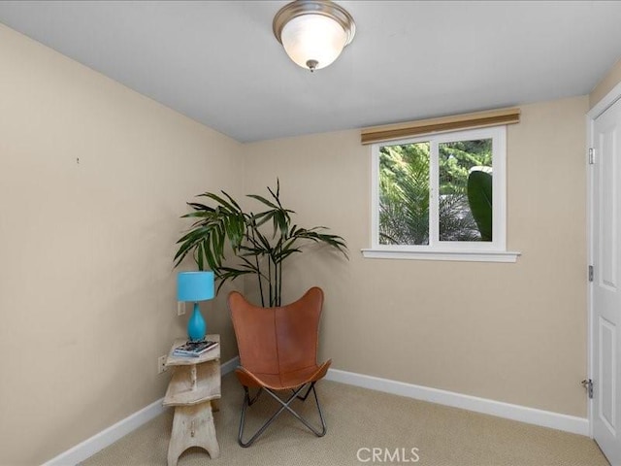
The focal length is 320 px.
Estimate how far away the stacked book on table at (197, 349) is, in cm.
206.2
